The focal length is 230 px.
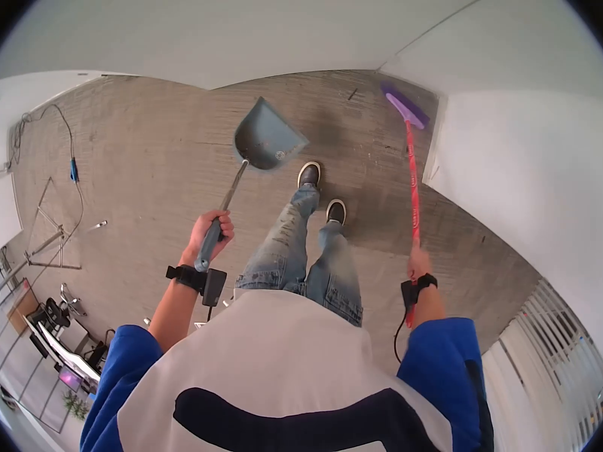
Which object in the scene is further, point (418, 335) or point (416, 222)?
point (416, 222)

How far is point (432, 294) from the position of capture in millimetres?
412

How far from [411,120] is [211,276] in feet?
3.606

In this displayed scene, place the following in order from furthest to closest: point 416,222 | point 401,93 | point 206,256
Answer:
point 401,93, point 416,222, point 206,256

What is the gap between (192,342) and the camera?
8.36 inches

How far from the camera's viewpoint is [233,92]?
1.036m

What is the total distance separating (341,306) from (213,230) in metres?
0.329

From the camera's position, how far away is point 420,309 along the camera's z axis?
0.422 meters

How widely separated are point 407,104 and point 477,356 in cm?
121.2

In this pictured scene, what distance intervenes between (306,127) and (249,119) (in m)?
0.384

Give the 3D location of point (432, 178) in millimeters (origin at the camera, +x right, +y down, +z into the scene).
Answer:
(691, -254, 1069)

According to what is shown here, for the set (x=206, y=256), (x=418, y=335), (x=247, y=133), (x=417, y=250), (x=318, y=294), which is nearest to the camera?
(x=418, y=335)

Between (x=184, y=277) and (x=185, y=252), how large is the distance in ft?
0.163

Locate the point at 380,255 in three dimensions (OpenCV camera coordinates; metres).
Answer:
(0.503, 0.187, 1.418)

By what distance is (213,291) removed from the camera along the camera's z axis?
38.4cm

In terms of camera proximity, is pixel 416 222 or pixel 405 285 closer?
pixel 405 285

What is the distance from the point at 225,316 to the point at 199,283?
14.2 cm

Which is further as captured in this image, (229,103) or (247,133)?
(229,103)

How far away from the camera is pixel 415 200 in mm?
675

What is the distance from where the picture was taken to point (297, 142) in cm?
91.2

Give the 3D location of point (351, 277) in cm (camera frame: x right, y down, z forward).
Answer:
(13.9, 14.3, 63.2)

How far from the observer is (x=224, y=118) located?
3.600 feet

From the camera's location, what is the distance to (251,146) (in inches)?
36.18
